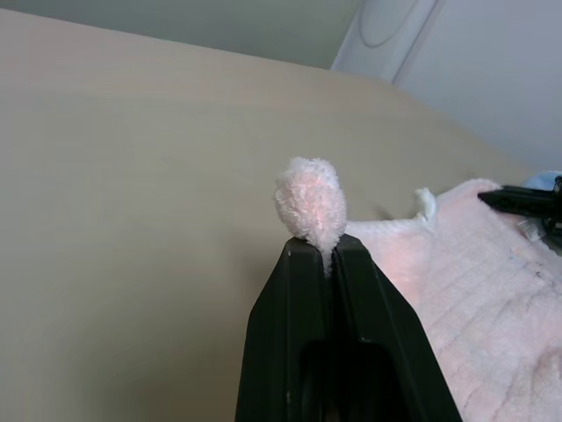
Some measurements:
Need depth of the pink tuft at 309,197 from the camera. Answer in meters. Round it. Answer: 0.09 meters or so.
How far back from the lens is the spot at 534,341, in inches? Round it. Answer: The depth is 8 inches.
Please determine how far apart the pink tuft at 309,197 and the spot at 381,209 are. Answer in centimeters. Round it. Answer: Best guess: 23 centimeters.
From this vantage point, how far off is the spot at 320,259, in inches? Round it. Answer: 3 inches.
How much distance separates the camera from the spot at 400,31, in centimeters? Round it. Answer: 87 centimeters, roughly.
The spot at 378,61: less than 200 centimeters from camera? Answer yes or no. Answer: yes
